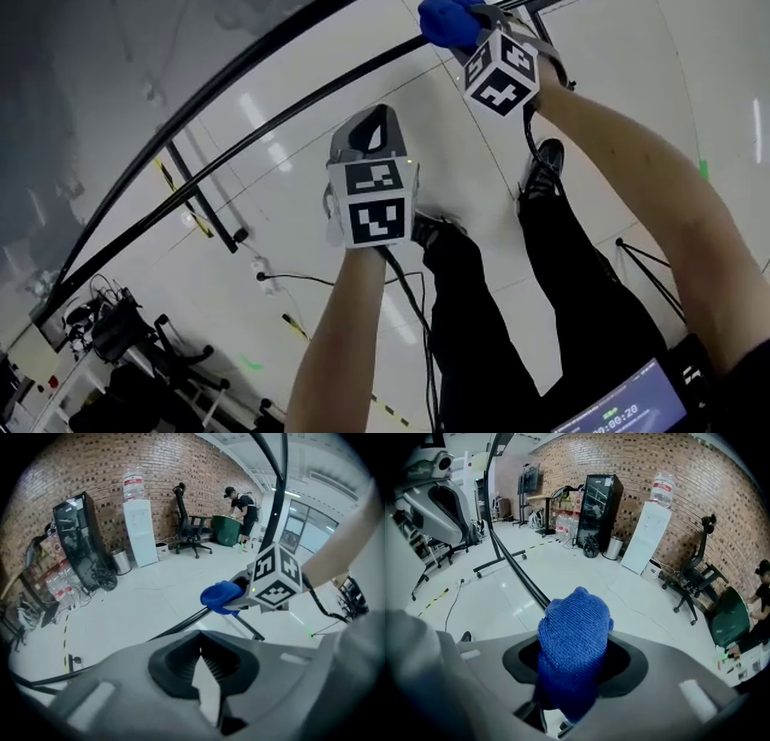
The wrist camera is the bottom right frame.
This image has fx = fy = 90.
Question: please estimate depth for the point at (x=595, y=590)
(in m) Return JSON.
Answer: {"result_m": 0.638}

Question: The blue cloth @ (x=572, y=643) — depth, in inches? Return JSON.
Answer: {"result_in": 2.6}

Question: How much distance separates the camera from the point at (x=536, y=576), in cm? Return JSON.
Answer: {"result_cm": 66.7}

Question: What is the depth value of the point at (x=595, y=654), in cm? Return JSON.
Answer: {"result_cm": 6.4}

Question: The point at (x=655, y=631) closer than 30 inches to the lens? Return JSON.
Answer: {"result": true}

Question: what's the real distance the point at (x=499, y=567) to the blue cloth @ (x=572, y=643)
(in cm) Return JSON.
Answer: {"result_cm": 97.6}

